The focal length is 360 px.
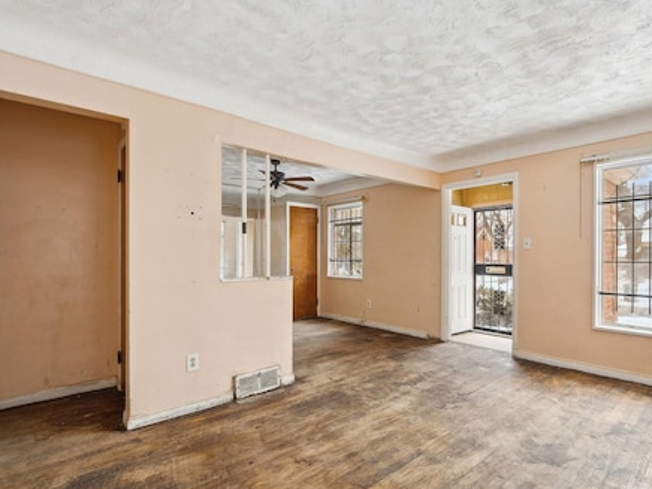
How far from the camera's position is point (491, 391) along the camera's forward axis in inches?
125

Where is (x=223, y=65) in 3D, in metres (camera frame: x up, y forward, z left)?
(1.28, 2.81, 0.70)

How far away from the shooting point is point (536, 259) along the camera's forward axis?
4073mm

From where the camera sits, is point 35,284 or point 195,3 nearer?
point 195,3

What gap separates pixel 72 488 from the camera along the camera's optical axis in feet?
6.79

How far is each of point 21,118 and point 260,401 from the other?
10.1ft

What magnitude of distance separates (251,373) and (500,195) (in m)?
4.52

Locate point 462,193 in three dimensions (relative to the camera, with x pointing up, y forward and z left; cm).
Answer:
(85, 590, -234)

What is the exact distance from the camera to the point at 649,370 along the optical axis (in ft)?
10.2

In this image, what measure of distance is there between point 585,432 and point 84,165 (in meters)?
4.70

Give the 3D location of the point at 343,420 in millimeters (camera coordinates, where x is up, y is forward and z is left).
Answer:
(-1352, 2708, -152)

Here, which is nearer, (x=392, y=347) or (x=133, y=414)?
(x=133, y=414)

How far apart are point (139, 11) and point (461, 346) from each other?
4.71m

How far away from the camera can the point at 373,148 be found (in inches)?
174

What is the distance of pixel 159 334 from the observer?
9.56 feet

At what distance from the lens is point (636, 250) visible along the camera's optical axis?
3391mm

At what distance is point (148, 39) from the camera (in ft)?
8.39

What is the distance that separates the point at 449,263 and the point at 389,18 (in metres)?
3.71

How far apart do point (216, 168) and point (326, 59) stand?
50.5 inches

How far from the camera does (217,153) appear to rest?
128 inches

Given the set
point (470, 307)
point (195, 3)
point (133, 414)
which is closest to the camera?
point (195, 3)

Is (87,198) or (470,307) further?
(470,307)

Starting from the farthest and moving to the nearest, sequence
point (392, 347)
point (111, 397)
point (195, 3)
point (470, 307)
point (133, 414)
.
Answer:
point (470, 307)
point (392, 347)
point (111, 397)
point (133, 414)
point (195, 3)
